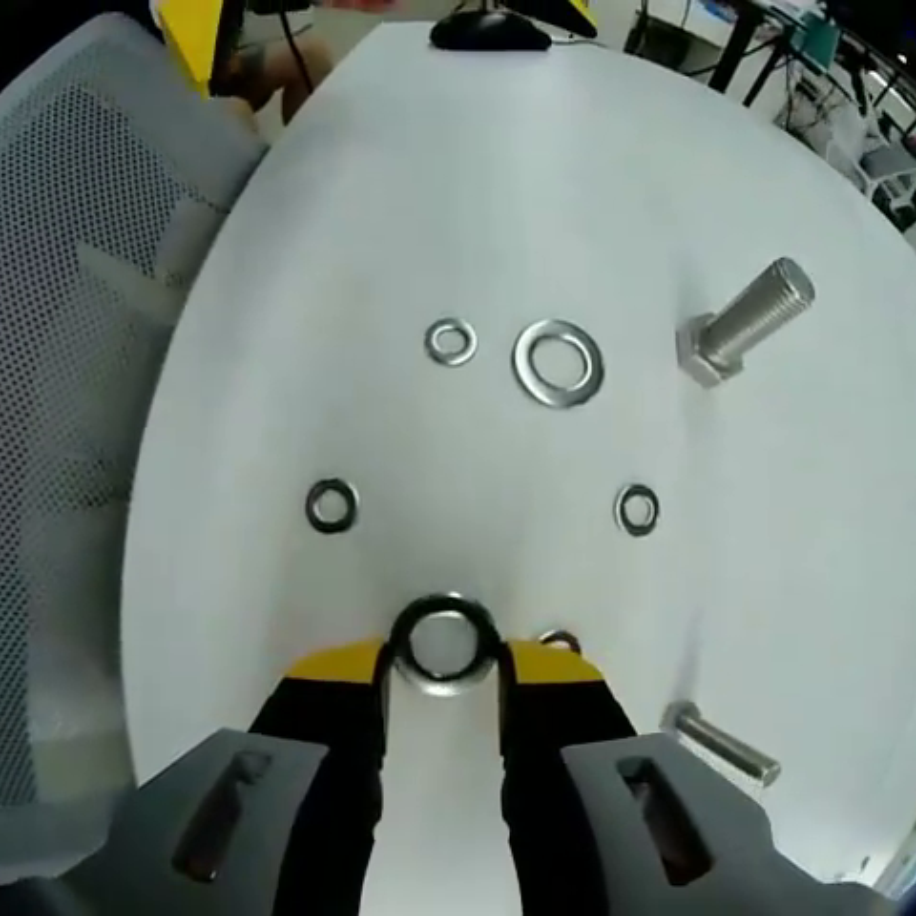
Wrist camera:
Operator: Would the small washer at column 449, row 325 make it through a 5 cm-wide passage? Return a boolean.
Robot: True
